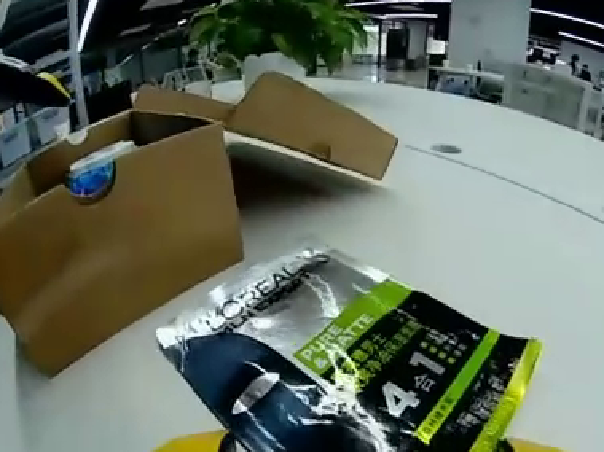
Q1. How much further from the lens than the pouch at (372, 392) is the box at (109, 249)? Answer in centimetres. Leave out the unit.
A1. 3.6

Q2. How far off is point (325, 7) from whoever took this picture? Answer in centimetres. Leave out the unit.
A2. 59.0

Q3. Camera-to-point (302, 217) range? Answer in centimetres. Leave out the unit.
A3. 26.4

